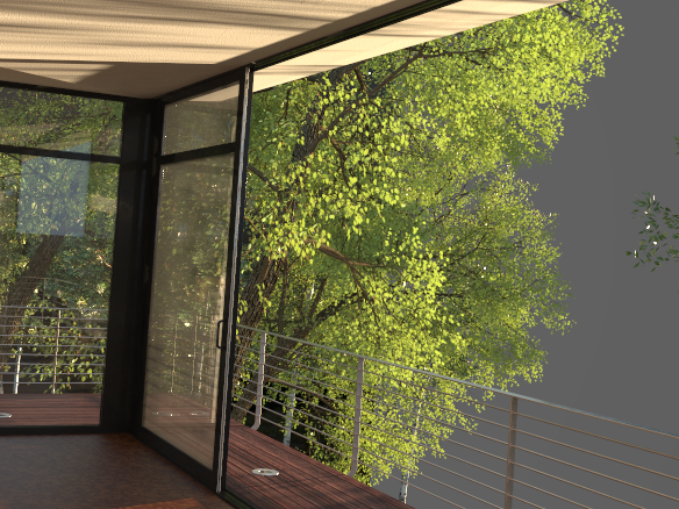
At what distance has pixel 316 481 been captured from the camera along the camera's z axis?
254 inches

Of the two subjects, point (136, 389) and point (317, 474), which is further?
point (136, 389)

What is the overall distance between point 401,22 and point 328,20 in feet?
1.43

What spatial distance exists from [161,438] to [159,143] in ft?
6.88

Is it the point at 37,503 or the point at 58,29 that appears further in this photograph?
the point at 37,503

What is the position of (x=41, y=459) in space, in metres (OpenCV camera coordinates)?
(-1.89, 1.30, 6.55)

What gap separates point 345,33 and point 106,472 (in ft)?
10.4

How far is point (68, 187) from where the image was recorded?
7391 mm

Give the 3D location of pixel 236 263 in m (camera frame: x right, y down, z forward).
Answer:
(-0.61, 0.05, 6.06)

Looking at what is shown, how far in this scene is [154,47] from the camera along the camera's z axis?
4939 mm

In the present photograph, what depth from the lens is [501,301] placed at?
16.9 metres

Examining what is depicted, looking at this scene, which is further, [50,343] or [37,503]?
[50,343]

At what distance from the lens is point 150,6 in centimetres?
384

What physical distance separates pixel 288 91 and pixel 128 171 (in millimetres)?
8104

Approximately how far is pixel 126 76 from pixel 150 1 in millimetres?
2411

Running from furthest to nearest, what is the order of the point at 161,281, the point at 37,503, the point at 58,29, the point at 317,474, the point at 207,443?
the point at 161,281
the point at 317,474
the point at 207,443
the point at 37,503
the point at 58,29

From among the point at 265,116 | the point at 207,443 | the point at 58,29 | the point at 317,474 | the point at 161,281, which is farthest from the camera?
the point at 265,116

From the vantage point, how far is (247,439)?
7.66m

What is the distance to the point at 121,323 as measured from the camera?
24.9 ft

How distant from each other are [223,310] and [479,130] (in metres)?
11.6

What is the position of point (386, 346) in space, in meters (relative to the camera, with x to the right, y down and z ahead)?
(0.56, 1.11, 12.53)

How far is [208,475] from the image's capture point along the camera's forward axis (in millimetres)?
6093

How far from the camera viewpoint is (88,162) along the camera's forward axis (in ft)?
24.5
